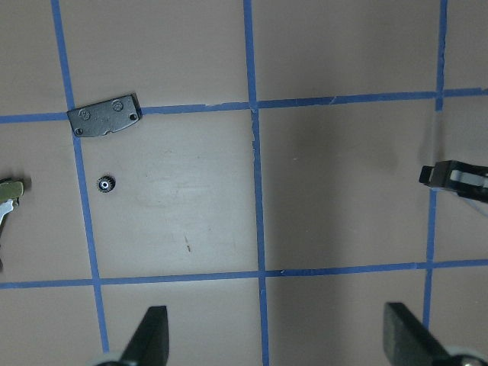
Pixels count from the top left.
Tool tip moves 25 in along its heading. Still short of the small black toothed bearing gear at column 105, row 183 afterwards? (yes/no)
no
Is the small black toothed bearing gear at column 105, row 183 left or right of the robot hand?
The answer is left.
